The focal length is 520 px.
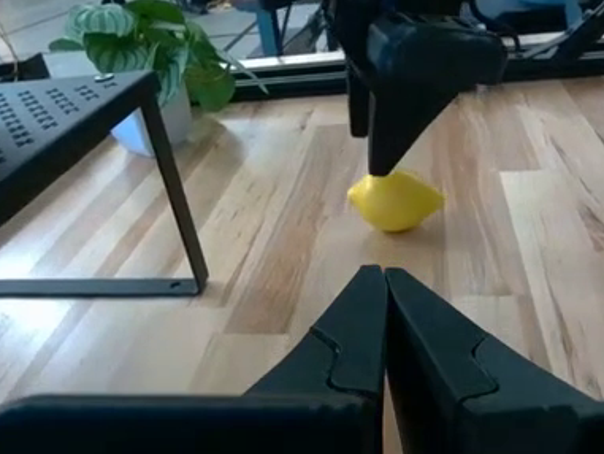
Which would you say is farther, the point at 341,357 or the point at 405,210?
the point at 405,210

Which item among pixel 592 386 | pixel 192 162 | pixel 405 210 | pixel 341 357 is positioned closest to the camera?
pixel 341 357

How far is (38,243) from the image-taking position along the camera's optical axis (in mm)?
417

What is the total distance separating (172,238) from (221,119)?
0.237m

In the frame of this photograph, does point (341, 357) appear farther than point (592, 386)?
No

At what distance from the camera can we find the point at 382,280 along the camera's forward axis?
0.315ft

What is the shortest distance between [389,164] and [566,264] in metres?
0.124

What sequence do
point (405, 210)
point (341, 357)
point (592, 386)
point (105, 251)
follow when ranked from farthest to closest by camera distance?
point (105, 251)
point (405, 210)
point (592, 386)
point (341, 357)

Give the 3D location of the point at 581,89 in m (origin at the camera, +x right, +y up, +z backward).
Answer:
(0.296, 0.146, -0.519)

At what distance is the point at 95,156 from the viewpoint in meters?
0.559

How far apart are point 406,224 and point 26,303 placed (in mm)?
258

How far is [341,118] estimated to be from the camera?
0.546 m

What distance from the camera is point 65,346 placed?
1.022ft

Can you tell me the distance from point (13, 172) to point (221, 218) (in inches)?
8.94

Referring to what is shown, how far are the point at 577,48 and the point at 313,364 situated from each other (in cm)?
59.5

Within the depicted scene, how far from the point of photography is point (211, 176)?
471 millimetres

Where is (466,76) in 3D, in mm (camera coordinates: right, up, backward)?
(72, 65, -216)

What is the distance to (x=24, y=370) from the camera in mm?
301

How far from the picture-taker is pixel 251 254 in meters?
0.360

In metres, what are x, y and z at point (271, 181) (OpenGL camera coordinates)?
(-0.025, 0.039, -0.448)

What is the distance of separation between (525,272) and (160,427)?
302 millimetres

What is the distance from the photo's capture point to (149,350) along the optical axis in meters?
0.298
